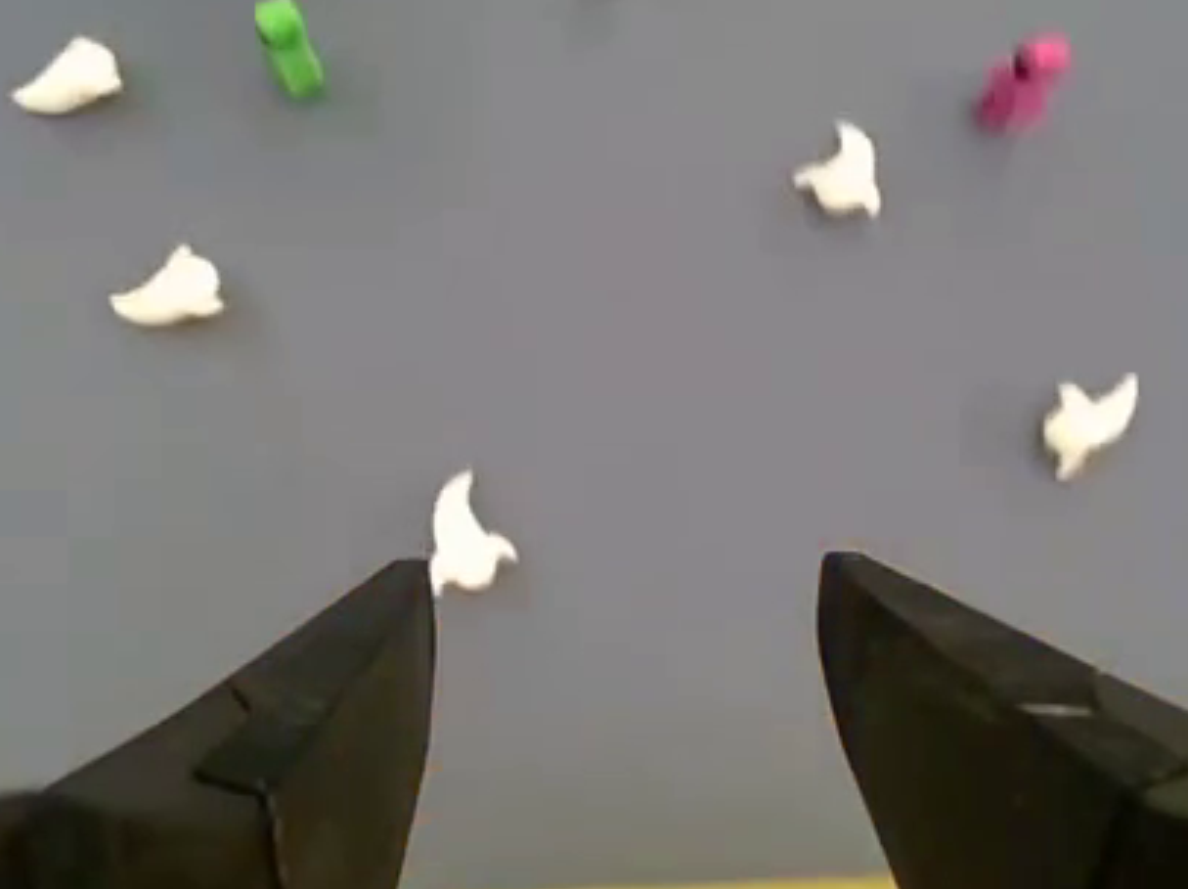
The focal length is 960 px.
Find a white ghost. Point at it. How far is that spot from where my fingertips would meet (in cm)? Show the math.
Where the fingertips would meet: pixel (624, 615), depth: about 10.9 cm
White ghost: pixel (464, 541), depth: about 26.0 cm
Forward = object depth - fingertip depth = 26.0 - 10.9 = 15.1 cm
Right of the fingertips: about -2.9 cm
Down from the fingertips: about 0.6 cm
Total distance = sqrt(forward^2 + right^2 + down^2) = sqrt(15.1^2 + (-2.9)^2 + 0.6^2) = 15.4 cm
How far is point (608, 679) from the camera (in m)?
0.263
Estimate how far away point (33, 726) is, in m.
0.251
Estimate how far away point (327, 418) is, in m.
0.271
